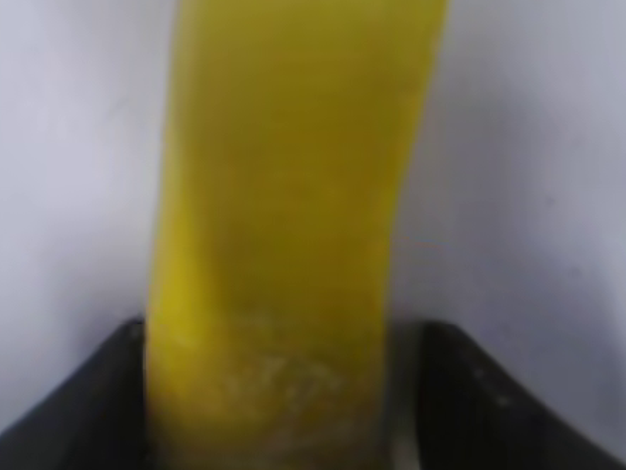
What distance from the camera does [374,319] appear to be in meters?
0.105

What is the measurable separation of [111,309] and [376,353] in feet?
0.160

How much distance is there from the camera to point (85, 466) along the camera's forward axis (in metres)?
0.084

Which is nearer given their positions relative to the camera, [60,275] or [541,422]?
[541,422]

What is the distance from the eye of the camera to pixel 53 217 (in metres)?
0.117

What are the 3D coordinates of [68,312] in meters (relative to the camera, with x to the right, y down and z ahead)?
(-0.043, 0.014, 0.123)

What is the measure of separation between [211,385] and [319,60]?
4.7 cm

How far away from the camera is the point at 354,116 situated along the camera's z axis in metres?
0.095

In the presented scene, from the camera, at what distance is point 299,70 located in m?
0.091

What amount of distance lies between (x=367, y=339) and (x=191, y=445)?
0.096 ft

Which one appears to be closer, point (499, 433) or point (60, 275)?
point (499, 433)

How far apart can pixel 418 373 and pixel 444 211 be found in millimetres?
29

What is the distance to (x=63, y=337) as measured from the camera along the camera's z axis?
12.5 centimetres

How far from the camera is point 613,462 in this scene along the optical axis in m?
0.082

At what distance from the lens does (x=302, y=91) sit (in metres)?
0.092

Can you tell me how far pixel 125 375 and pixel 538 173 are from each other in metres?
0.076

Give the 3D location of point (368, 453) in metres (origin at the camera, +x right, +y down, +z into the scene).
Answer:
(0.008, 0.032, 0.107)

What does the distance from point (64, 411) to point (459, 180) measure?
2.85 inches

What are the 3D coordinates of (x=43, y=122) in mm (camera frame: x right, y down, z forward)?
(-44, -19, 112)

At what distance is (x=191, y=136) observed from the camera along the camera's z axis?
0.094 meters

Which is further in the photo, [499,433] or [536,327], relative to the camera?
[536,327]
